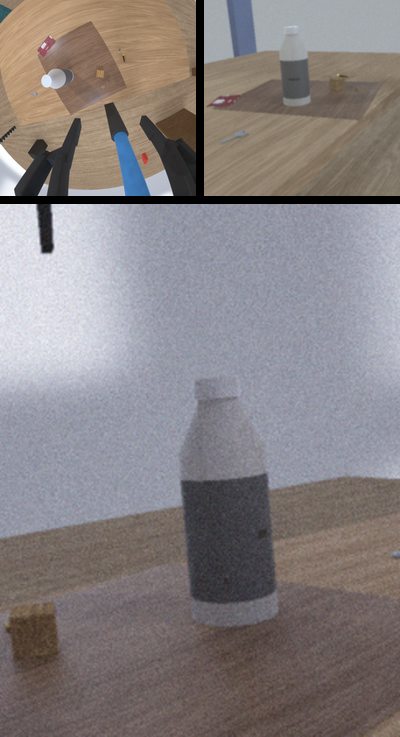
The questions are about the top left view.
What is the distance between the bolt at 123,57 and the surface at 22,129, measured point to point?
2.08m
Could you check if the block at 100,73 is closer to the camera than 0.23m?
no
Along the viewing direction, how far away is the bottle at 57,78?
0.20m
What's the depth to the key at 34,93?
0.34m
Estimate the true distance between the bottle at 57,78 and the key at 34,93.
0.24m
